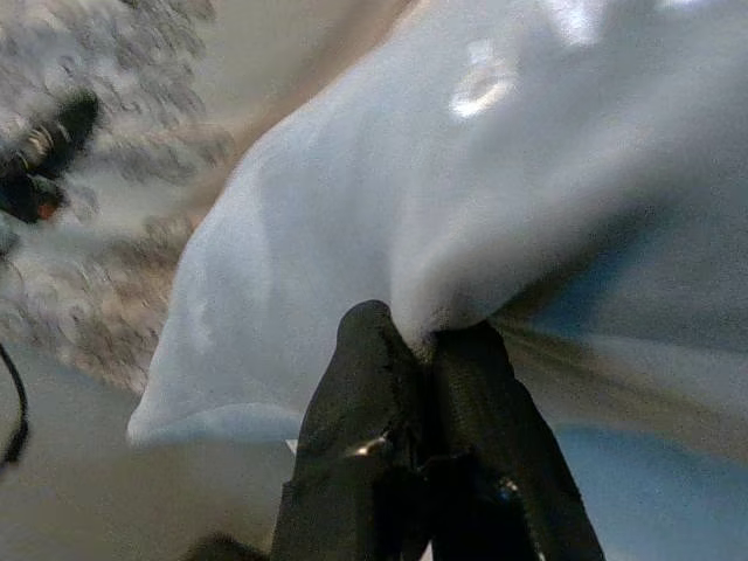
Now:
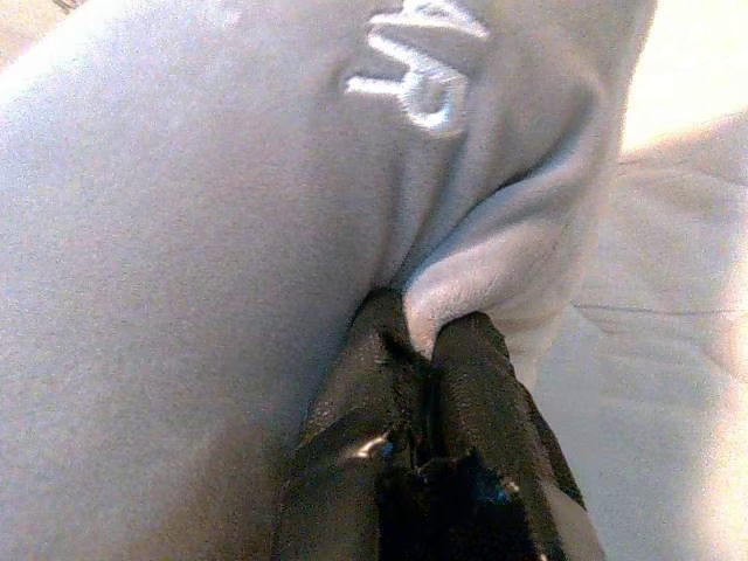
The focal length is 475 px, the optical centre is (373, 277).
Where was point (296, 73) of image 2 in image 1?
out of view
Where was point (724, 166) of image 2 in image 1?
out of view
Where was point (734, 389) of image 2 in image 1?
out of view
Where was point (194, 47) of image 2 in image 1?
out of view
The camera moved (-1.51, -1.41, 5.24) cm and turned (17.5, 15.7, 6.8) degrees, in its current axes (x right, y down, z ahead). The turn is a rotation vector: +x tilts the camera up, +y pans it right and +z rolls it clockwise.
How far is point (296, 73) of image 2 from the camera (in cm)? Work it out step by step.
Same point in image 1: out of view, so can't triangulate
Depth ~ 8.4 cm
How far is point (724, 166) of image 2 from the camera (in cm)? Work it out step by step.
Same point in image 1: out of view, so can't triangulate
Depth ~ 25.7 cm
